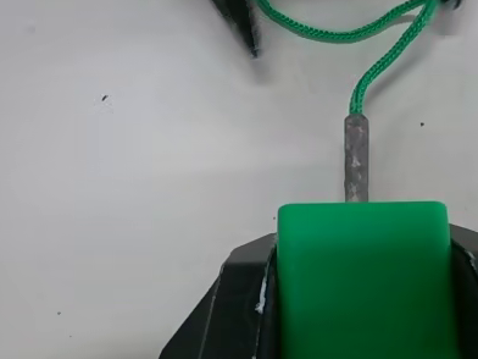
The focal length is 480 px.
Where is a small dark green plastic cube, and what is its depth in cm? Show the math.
Position in the image: (362, 291)
Endpoints: (280, 297), (453, 291)
Apparent span = √((453 − 280)² + (297 − 291)²) = 173 px
True span ≈ 2.7 cm
Distance from the camera = focal length × true span / apparent span = 480 × 2.7 / 173 = 7.5 cm
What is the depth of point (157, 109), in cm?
11.4
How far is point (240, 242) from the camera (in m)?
0.10
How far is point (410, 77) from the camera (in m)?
0.12
